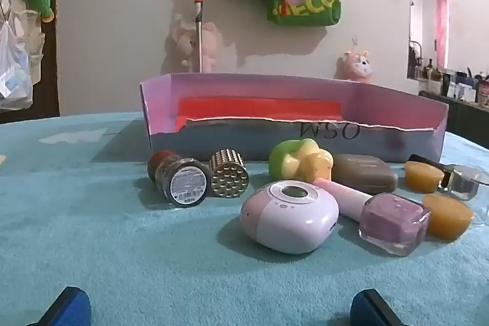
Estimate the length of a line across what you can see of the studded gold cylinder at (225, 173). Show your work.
Actual size ≈ 2.4 cm
Edges: (210, 175), (247, 171)
Size in the image = √((247 − 210)² + (175 − 171)²) = 37 px
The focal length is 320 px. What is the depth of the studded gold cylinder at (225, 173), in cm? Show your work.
Distance = focal length × actual size ÷ size in the image = 320 × 2.4 ÷ 37 = 20.8 cm
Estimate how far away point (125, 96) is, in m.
1.364
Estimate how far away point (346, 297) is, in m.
0.119
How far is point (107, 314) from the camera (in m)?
0.110
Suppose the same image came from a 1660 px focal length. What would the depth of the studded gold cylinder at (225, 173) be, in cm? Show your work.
Distance = focal length × actual size ÷ size in the image = 1660 × 2.4 ÷ 37 = 107.7 cm
